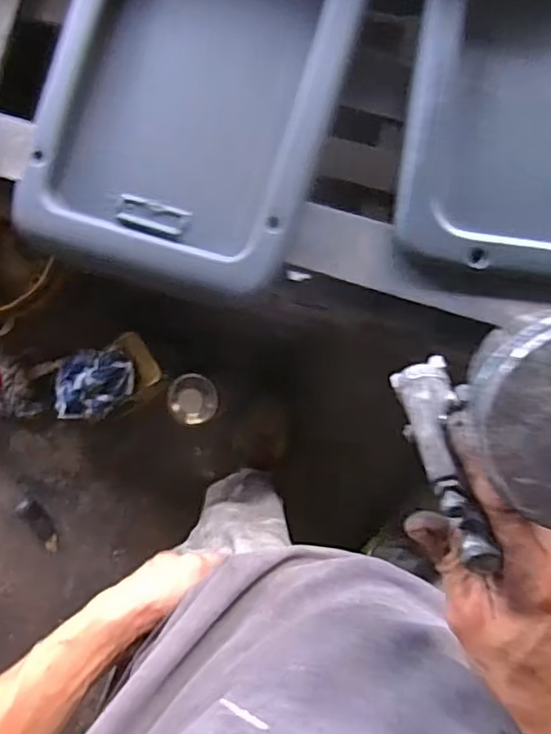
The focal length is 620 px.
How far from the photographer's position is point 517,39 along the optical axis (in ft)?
2.056

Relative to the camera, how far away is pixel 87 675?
1.321 feet

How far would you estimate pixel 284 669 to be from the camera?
306 millimetres

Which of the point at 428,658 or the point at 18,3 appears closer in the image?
the point at 428,658

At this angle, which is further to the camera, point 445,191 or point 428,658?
point 445,191

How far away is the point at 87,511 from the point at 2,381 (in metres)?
0.331

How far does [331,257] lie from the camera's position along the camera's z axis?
62.0 centimetres

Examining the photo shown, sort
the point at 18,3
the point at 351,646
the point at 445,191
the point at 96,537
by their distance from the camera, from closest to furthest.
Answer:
the point at 351,646 → the point at 445,191 → the point at 18,3 → the point at 96,537

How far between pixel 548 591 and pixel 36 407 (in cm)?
117.9

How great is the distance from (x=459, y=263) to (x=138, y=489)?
894 millimetres

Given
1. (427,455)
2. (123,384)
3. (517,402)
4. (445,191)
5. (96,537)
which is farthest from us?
(96,537)

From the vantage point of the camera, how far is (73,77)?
2.015 ft

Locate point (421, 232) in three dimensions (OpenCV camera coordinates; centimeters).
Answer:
(14.0, -13.1, 60.3)

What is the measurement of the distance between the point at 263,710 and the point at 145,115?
1.845ft

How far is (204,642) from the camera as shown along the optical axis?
41.1 cm

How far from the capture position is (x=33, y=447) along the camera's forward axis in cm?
129.4

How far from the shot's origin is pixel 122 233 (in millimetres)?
624

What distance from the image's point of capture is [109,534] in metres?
1.281

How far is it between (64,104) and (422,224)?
15.04 inches

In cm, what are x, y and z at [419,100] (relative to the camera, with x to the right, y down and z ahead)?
(13.9, -25.9, 60.0)

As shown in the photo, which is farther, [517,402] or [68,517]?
[68,517]

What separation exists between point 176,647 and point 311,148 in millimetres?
449

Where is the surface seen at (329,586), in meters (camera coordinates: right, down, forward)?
(0.039, 0.161, 0.463)
